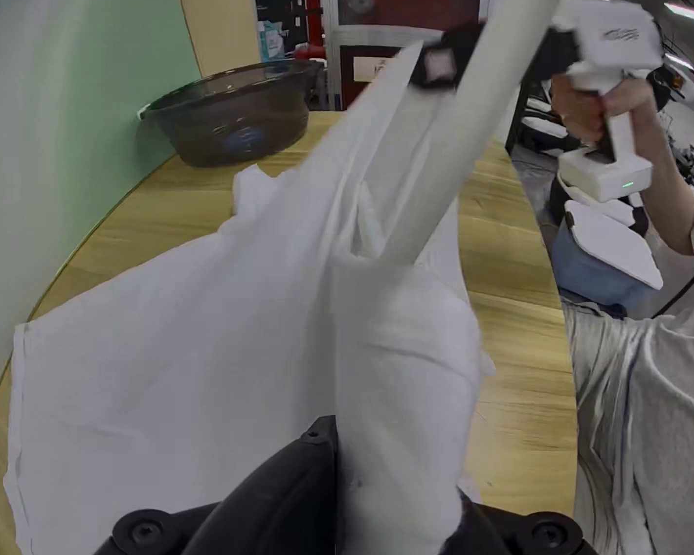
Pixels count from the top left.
In this photo, of the spot at (522, 450) and the spot at (262, 126), the one closer to the camera is the spot at (522, 450).
The distance from the camera to the spot at (487, 167) is 464 millimetres.
In this image, the depth of the spot at (585, 215) is roughly 1097 millimetres.
The straight-line distance between the spot at (505, 326) and the spot at (565, 360) is 78 millimetres.
Measured point to point, the spot at (522, 450) and the spot at (262, 126) are 576 millimetres apart.
The spot at (505, 326) lies at roughly 252 millimetres from the camera.
